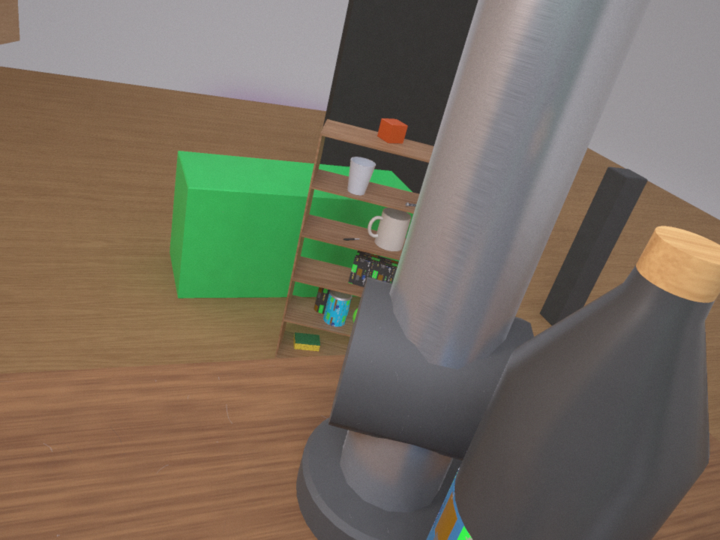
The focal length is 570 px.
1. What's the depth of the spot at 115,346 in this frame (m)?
1.75 meters
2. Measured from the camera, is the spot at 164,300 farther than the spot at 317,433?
yes
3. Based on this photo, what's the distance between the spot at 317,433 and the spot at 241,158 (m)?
1.83 meters
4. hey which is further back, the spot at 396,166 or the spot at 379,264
the spot at 396,166
